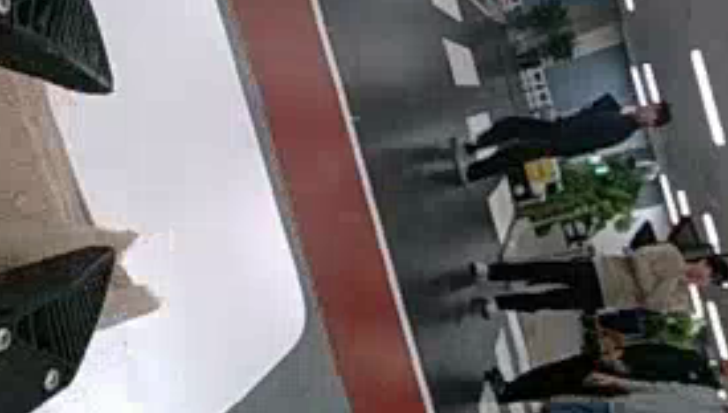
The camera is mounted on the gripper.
Prompt: what depth is the spot at pixel x=623, y=268 at
Response: Roughly 4.95 m from the viewpoint.

Prompt: Order the spot at pixel x=398, y=154 and the spot at pixel x=663, y=181 by distance to the camera: which is closest?
Response: Closer: the spot at pixel x=398, y=154

Prompt: Estimate the true distance between the spot at pixel x=398, y=154 and the spot at pixel x=623, y=377.
Response: About 2.31 m, straight-line.

Prompt: What depth does the camera see the spot at pixel x=387, y=165 at?
Response: I'd say 3.67 m.

Prompt: How far from the camera would you say the spot at pixel x=469, y=30 is?
Response: That's 8.72 m.

